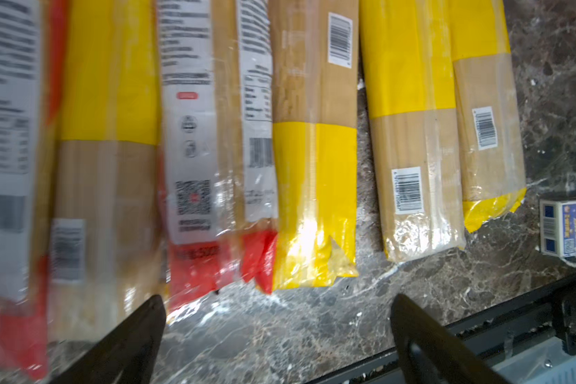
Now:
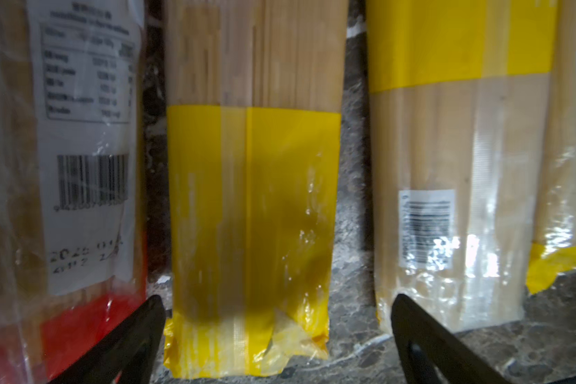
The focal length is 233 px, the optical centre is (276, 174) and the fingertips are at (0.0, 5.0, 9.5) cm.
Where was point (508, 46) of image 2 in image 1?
[434, 95]
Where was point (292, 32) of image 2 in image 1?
[334, 88]
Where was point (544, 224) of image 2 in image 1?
[468, 189]
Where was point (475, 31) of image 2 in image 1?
[419, 88]
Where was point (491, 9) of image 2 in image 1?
[424, 77]
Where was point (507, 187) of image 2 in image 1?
[445, 165]
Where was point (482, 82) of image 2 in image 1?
[426, 112]
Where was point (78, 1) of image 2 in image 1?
[258, 64]
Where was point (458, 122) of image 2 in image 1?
[417, 131]
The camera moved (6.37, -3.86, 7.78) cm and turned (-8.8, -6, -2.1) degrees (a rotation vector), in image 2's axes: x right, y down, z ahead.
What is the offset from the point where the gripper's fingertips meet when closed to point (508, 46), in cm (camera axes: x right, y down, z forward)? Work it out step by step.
In image 1: (434, 95)
Lens distortion: small
Corrected for the turn = (434, 95) rotated by (8.8, 6, 2.1) degrees = (490, 51)
Disparity in x = 490 − 508 = -18 px
Pixels from centre = 490 − 276 = 214 px
Depth = (focal length × move right − pixels from centre × move ahead) / disparity = (233 × 6.37 − 214 × 7.78) / (-18) = (1484.21 − 1664.92) / (-18) = -180.71 / (-18) = 10.0 cm
Right of the camera ≈ 10.0 cm
Down from the camera ≈ -5.2 cm
Offset = (right, down, depth) − fingertips = (10.0, -5.2, 10.0) − (0.0, 5.0, 9.5) = (10.0, -10.2, 0.5) cm
If I closed now, would that point be between the fingertips? no
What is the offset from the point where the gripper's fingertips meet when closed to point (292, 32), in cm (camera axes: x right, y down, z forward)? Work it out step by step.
In image 1: (334, 88)
Lens distortion: small
Corrected for the turn = (334, 88) rotated by (8.8, 6, 2.1) degrees = (370, 44)
Disparity in x = 370 − 292 = 78 px
Pixels from centre = 370 − 276 = 94 px
Depth = (focal length × move right − pixels from centre × move ahead) / disparity = (233 × 6.37 − 94 × 7.78) / 78 = (1484.21 − 731.32) / 78 = 752.89 / 78 = 9.7 cm
Right of the camera ≈ 0.7 cm
Down from the camera ≈ -5.6 cm
Offset = (right, down, depth) − fingertips = (0.7, -5.6, 9.7) − (0.0, 5.0, 9.5) = (0.7, -10.6, 0.2) cm
If I closed now, would that point be between the fingertips? no
